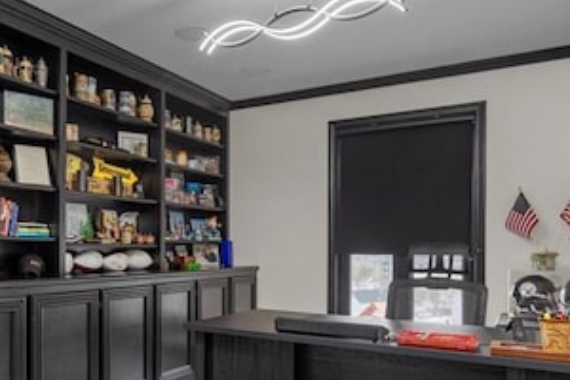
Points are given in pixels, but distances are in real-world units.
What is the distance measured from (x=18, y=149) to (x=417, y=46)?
2889mm

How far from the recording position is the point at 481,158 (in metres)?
4.82

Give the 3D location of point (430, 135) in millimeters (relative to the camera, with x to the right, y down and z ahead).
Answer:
(1127, -410, 5034)

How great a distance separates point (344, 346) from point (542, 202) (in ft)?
9.64

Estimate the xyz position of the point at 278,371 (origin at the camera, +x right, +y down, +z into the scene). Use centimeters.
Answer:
(-3, 78, 236)

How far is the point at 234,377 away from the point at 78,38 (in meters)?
2.51

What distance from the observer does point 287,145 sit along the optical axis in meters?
5.45

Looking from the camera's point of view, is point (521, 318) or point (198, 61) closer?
point (521, 318)

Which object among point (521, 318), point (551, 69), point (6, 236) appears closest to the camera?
point (521, 318)

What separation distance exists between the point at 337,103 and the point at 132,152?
6.54 feet

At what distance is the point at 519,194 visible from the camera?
4650mm

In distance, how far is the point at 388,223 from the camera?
5052mm

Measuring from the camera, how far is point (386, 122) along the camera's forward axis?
16.8ft

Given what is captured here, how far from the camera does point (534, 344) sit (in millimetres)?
2140

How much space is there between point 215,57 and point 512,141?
2335 millimetres

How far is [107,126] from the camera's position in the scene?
4321 mm

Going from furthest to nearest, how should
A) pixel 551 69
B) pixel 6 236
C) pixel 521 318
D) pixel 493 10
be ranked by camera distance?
pixel 551 69
pixel 493 10
pixel 6 236
pixel 521 318

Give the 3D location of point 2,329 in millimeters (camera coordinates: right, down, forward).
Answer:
(-1528, 750, 2700)

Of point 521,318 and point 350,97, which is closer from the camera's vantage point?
point 521,318

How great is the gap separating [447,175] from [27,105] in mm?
3336

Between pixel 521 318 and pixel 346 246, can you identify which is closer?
pixel 521 318

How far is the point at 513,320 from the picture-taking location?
246 cm

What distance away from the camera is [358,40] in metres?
4.21
